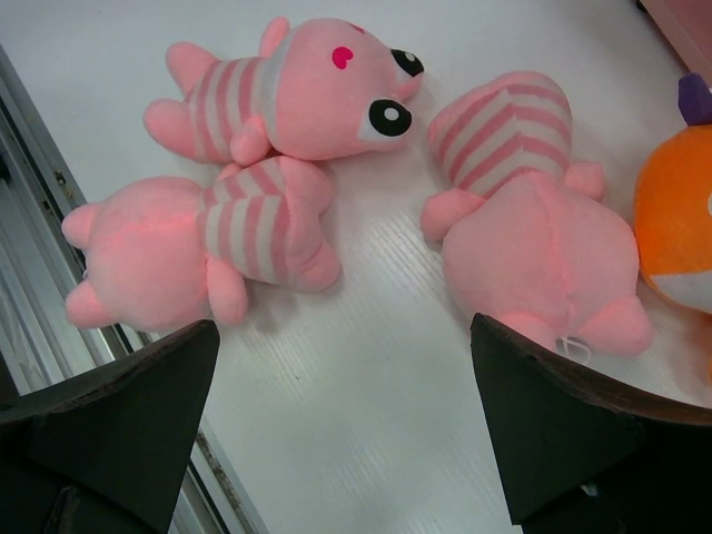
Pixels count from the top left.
Would moving the pig rightward in the camera view bring it horizontally closer to the orange monster? Yes
Would a rightward sideways sweep of the gripper, in the camera's view, be the direction that could clip the pig? Yes
